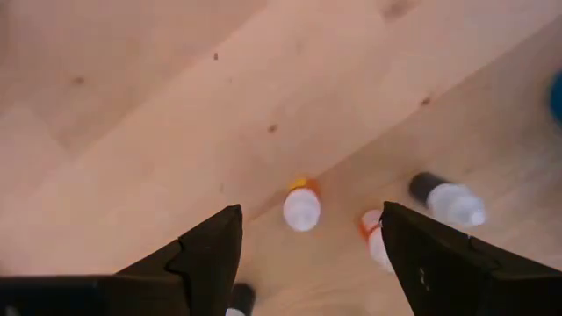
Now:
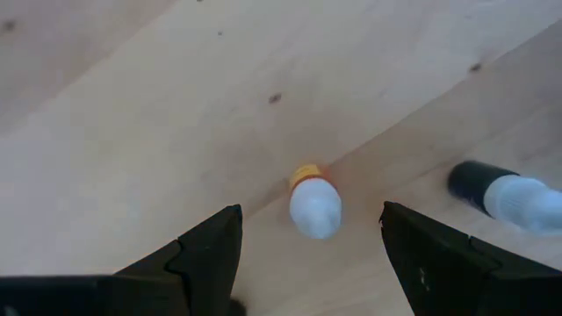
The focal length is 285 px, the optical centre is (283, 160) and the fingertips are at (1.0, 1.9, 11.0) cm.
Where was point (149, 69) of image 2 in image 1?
[178, 109]
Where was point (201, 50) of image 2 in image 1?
[217, 93]
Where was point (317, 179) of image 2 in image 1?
[303, 189]
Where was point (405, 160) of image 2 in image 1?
[374, 172]
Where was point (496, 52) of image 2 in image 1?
[442, 87]
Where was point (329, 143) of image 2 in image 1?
[315, 161]
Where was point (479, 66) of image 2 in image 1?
[428, 100]
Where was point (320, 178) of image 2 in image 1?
[306, 188]
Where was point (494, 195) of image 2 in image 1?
[432, 199]
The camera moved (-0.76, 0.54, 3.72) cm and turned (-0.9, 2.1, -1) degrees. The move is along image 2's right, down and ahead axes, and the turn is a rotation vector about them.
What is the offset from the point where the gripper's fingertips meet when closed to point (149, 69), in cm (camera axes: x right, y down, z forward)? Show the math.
In image 1: (178, 109)
Lens distortion: small
Corrected for the turn = (178, 109) rotated by (0.9, -2.1, 1) degrees = (167, 102)
Shift in y = 102 - 69 = 33 px
Pixels from centre = 102 - 160 = -58 px
Depth = (focal length × move down - pixels from centre × move ahead) / shift = (285 × 0.54 - (-58) × 3.72) / 33 = (153.9 - (-215.76)) / 33 = 369.66 / 33 = 11.2 cm
Right of the camera = (x - centre x) × depth / focal length = (149 - 283) × 11.2 / 285 = -5.3 cm
Down from the camera = (y - centre y) × depth / focal length = (69 - 160) × 11.2 / 285 = -3.6 cm
Offset = (right, down, depth) - fingertips = (-5.3, -3.6, 11.2) - (1.0, 1.9, 11.0) = (-6.3, -5.5, 0.2) cm
Between the fingers? no
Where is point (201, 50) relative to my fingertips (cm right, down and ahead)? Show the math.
In image 1: (217, 93)
Lens distortion: small
Corrected for the turn = (217, 93) rotated by (0.9, -2.1, 1) degrees = (207, 86)
Shift in y = 86 - 50 = 36 px
Pixels from centre = 86 - 160 = -74 px
Depth = (focal length × move down - pixels from centre × move ahead) / shift = (285 × 0.54 - (-74) × 3.72) / 36 = (153.9 - (-275.28)) / 36 = 429.18 / 36 = 11.9 cm
Right of the camera = (x - centre x) × depth / focal length = (201 - 283) × 11.9 / 285 = -3.4 cm
Down from the camera = (y - centre y) × depth / focal length = (50 - 160) × 11.9 / 285 = -4.6 cm
Offset = (right, down, depth) - fingertips = (-3.4, -4.6, 11.9) - (1.0, 1.9, 11.0) = (-4.4, -6.5, 0.9) cm
Between the fingers? no
